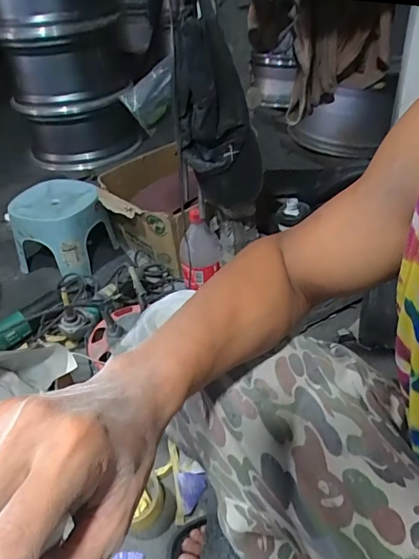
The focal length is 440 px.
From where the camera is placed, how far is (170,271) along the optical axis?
3.987 feet

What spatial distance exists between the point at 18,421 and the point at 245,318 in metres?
0.199

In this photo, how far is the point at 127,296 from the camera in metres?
1.111

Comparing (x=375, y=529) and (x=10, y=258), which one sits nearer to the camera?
(x=375, y=529)

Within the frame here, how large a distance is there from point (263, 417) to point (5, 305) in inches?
39.91

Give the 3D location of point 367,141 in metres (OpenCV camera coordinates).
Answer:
(0.464, -0.406, 1.295)

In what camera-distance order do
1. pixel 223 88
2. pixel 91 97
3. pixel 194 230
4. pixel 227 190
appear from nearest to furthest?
1. pixel 223 88
2. pixel 227 190
3. pixel 194 230
4. pixel 91 97

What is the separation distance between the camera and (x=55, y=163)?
5.985 feet

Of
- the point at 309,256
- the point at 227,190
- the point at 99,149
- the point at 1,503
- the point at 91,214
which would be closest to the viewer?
the point at 1,503

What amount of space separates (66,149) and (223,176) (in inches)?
50.64

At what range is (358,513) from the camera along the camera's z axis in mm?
310

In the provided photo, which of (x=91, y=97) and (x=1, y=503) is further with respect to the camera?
(x=91, y=97)

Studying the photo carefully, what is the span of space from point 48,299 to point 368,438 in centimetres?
89.7

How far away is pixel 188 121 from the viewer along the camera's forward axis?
0.646 meters

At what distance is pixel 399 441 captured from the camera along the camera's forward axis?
1.204ft

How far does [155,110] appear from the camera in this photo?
722mm

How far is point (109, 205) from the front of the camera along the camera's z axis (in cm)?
116.8

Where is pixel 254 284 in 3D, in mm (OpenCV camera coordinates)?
(39, 5, 379)

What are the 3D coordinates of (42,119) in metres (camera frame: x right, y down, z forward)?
(-0.634, -0.609, 1.668)

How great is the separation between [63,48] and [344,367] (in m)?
1.330

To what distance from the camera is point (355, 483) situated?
322 mm

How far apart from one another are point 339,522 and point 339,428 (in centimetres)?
6.8

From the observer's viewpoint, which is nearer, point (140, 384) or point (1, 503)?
point (1, 503)
